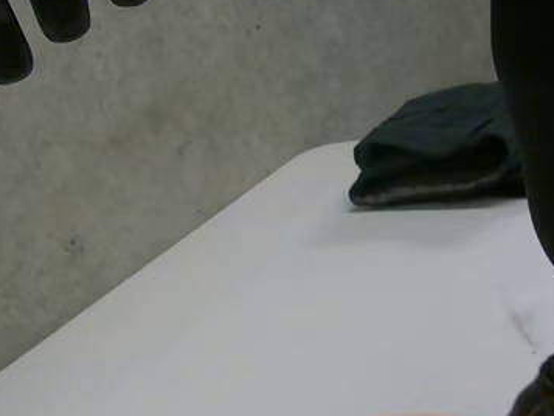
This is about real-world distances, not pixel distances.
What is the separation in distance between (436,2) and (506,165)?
90.6cm

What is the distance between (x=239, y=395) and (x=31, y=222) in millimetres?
370

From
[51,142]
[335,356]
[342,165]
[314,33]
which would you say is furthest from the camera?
[314,33]

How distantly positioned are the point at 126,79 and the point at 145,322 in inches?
12.94

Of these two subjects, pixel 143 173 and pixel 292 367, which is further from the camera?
pixel 143 173

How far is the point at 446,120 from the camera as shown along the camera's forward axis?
0.631 m

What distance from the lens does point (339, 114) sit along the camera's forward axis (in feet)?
3.551

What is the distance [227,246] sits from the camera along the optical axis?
73.2cm

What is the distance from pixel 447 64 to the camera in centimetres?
136.0

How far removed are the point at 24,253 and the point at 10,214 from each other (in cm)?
4.7

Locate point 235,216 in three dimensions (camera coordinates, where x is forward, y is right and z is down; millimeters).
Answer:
(823, -57, 12)

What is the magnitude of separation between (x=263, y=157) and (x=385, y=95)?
1.185 ft

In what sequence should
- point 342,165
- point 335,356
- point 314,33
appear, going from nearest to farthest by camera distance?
point 335,356 → point 342,165 → point 314,33

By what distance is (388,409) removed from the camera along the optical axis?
370 mm

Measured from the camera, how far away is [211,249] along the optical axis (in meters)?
0.740

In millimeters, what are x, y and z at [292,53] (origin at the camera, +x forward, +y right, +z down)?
(1000, 24, -252)

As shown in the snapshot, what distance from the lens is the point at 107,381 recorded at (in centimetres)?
52.9

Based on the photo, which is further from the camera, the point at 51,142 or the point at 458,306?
the point at 51,142

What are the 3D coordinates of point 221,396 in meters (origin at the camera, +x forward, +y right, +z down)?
(0.443, -0.041, 0.138)

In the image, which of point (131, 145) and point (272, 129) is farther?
point (272, 129)

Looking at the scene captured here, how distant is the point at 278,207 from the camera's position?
786 mm

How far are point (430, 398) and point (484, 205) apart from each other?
10.03 inches

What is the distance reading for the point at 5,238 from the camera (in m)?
0.658
